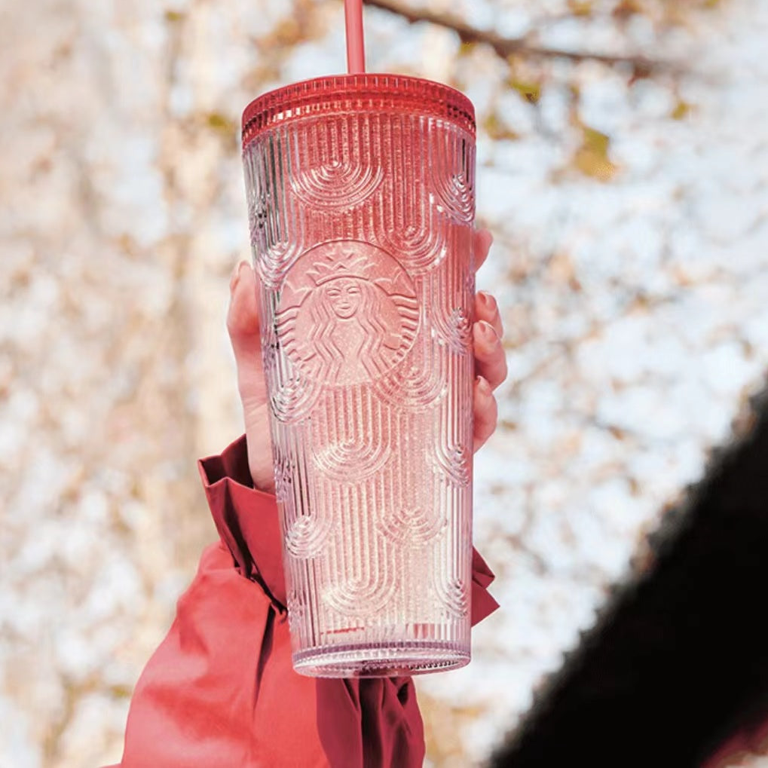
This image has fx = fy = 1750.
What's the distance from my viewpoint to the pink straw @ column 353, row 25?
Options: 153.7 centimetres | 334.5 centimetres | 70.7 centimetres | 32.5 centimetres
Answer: 70.7 centimetres
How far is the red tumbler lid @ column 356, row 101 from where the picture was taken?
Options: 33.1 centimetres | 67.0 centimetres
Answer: 67.0 centimetres
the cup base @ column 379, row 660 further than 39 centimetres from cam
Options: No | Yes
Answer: Yes
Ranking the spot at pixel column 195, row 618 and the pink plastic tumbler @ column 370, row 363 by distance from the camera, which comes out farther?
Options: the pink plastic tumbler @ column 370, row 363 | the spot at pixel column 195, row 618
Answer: the spot at pixel column 195, row 618
